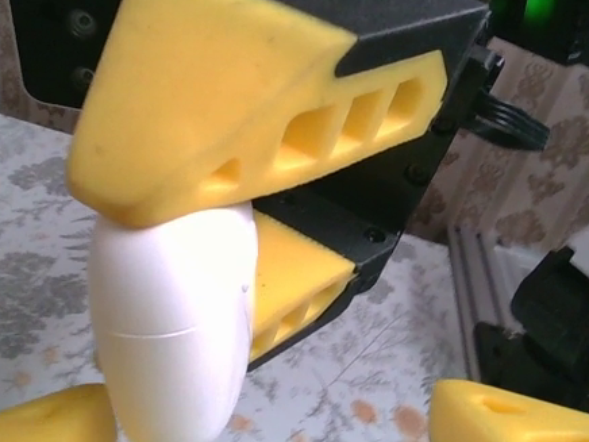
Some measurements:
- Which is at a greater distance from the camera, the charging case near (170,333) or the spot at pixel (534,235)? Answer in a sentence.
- Checking the charging case near (170,333) against the spot at pixel (534,235), the farther from the camera turns out to be the spot at pixel (534,235).
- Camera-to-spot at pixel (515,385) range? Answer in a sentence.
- Measured from the camera, the spot at pixel (515,385) is 456 mm away.
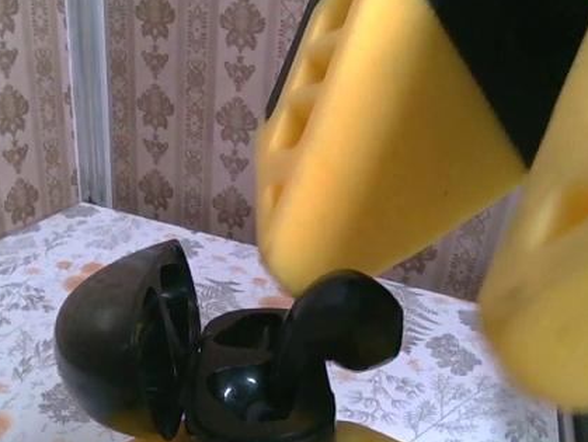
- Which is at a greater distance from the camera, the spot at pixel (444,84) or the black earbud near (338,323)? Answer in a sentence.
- Checking the spot at pixel (444,84) against the black earbud near (338,323), the farther from the camera turns out to be the spot at pixel (444,84).
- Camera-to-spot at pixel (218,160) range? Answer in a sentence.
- Measured from the camera, the spot at pixel (218,160) is 842 mm away.
